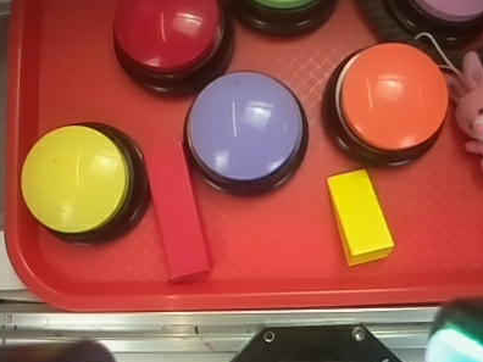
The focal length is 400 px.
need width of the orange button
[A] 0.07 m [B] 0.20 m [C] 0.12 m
[A] 0.07 m

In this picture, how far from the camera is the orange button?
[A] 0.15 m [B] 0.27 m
[B] 0.27 m

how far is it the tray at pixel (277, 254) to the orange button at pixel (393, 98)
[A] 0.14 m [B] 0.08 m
[A] 0.14 m

